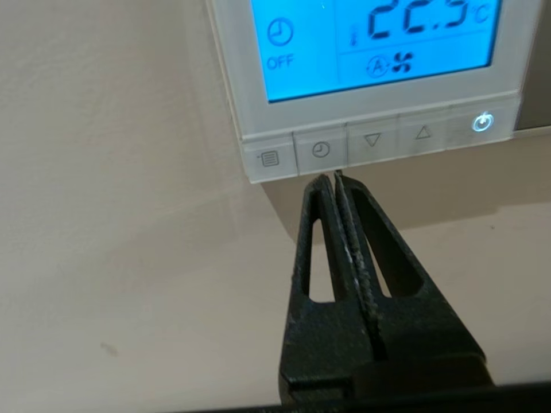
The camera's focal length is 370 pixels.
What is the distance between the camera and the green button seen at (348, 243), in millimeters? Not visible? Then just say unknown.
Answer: unknown
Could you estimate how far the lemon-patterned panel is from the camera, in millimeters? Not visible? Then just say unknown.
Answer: unknown
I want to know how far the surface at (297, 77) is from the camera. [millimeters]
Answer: About 97 millimetres.
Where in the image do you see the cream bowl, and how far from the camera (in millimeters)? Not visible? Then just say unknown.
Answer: unknown
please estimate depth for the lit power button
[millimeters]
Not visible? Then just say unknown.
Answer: About 107 millimetres.
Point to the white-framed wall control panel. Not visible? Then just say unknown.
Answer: (375, 109)
